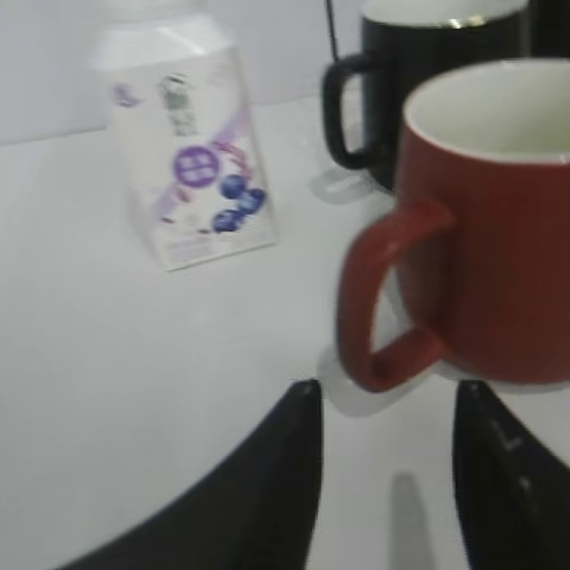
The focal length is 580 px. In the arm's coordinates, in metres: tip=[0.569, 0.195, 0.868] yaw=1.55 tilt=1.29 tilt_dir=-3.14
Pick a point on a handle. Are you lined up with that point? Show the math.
Handle: pixel (418, 220)
Going straight down, the gripper lands at: (400, 560)
Gap right in the picture ≈ 0.010 m
Gap up in the picture ≈ 0.063 m
Picture right, in the arm's axes = (cos(yaw), sin(yaw)) = (cos(1.55), sin(1.55)) = (0.021, 1.000)
Picture up, in the arm's axes = (-sin(yaw), cos(yaw)) = (-1.000, 0.021)
Move = gap right · picture right + gap up · picture up = 0.010 · (0.021, 1.000) + 0.063 · (-1.000, 0.021) = (-0.063, 0.011) m
New position = tip + move = (0.569, 0.195) + (-0.063, 0.011) = (0.506, 0.206) m
Distance to move = √((-0.063)² + 0.011²) = 0.064 m
Lined up (within 0.02 m)? 0.064 ≥ 0.02, so no
